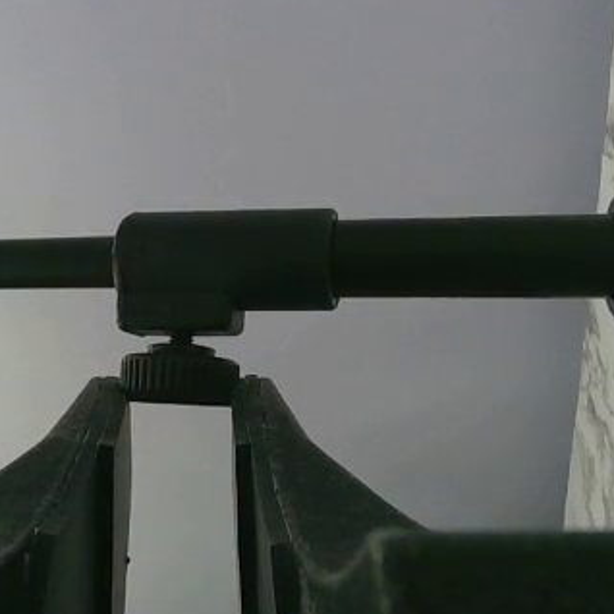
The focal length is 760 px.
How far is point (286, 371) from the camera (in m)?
0.619
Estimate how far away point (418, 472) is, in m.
0.627
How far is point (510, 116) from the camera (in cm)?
49.2
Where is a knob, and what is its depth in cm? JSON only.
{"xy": [182, 373], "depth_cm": 13.3}
